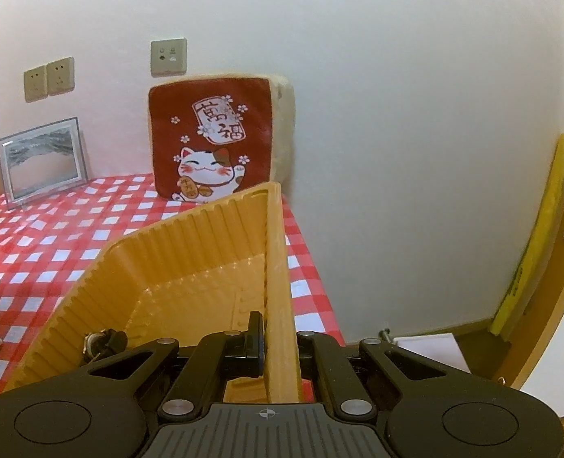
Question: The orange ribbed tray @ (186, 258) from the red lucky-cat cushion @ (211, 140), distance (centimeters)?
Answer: around 26.7cm

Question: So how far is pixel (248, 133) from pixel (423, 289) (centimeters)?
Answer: around 91.1cm

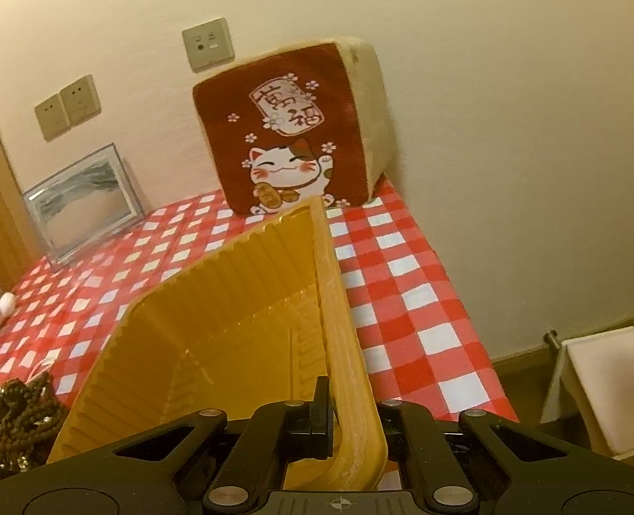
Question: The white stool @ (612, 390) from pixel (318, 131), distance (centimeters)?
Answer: around 73.1cm

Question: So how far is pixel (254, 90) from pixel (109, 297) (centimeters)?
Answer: around 34.1cm

